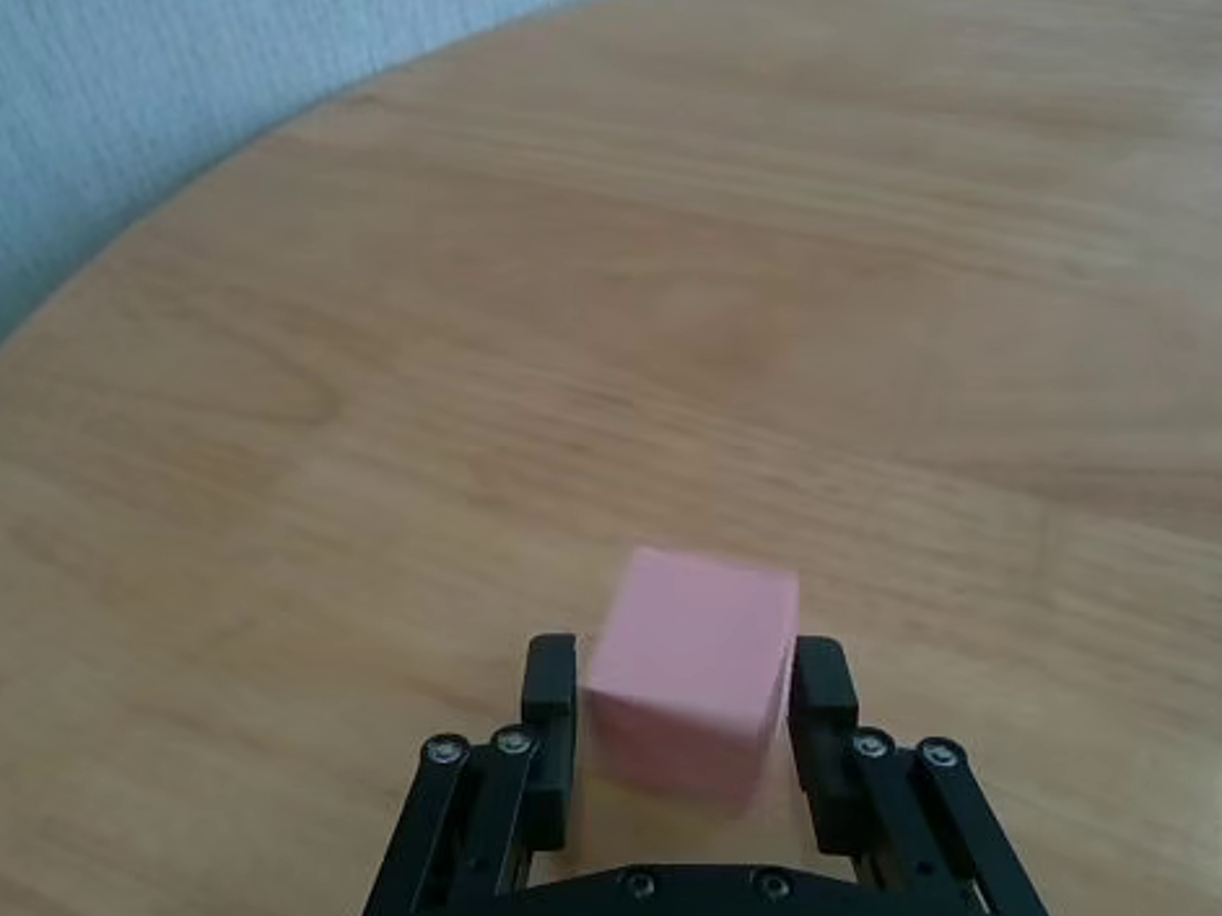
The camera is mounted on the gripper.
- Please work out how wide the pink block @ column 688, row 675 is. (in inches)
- around 1.2 inches
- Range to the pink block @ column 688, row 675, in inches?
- around 6.5 inches
